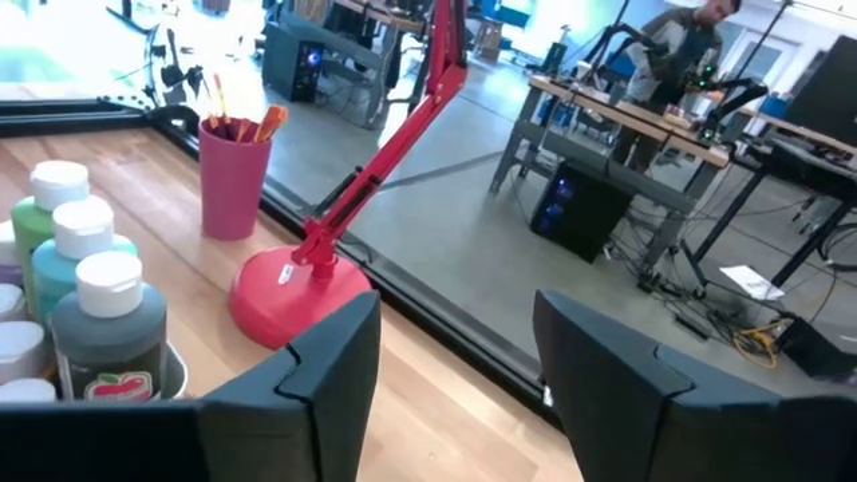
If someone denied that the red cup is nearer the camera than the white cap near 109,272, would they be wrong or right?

right

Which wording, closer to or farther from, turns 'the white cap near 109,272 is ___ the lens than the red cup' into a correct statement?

closer to

